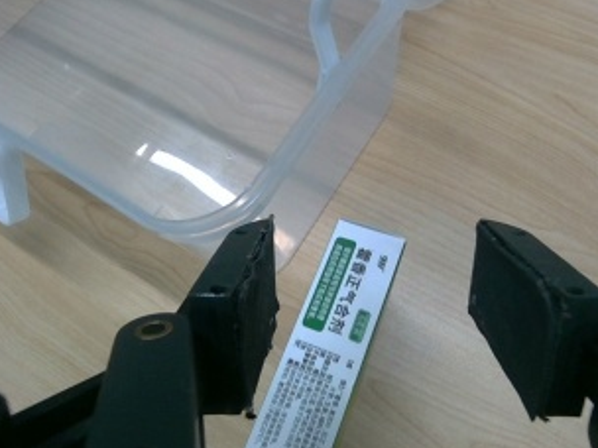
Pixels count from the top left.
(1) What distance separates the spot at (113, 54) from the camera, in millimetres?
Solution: 344 mm
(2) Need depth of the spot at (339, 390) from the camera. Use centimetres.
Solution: 14.2 cm
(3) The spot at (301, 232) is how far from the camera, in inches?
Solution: 10.4 in
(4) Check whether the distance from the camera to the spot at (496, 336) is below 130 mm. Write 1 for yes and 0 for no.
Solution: 1
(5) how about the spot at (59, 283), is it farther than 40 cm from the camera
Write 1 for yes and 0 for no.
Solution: 0
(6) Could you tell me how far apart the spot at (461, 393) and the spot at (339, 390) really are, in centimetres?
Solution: 11.1 cm
